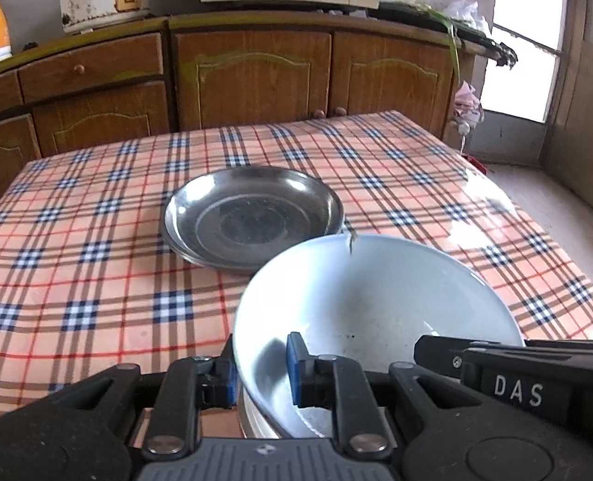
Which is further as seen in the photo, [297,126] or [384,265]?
[297,126]

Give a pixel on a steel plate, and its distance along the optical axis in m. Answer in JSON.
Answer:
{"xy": [251, 221], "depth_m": 0.425}

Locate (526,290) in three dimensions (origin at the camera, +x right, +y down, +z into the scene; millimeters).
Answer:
(294, 57, 363)

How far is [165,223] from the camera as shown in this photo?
1.221 ft

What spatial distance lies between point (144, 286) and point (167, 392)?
0.948 feet

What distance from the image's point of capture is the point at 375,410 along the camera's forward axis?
0.230 feet

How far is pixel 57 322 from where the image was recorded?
28.2cm

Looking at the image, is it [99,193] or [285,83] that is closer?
[99,193]

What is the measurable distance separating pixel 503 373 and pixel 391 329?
3.62 inches

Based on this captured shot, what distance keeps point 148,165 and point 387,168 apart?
16.33 inches

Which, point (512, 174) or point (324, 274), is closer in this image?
point (324, 274)

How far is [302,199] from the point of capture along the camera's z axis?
0.453 m

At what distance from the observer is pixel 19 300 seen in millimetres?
291

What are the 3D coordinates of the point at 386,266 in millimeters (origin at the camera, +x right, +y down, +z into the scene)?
(48, 13, 181)

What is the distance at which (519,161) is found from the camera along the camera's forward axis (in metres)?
1.923

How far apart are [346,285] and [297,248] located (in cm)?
3.5

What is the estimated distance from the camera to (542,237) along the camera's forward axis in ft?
1.454

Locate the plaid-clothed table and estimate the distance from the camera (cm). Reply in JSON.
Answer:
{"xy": [85, 272], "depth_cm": 34.1}

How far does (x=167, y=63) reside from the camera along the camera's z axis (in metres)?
0.689
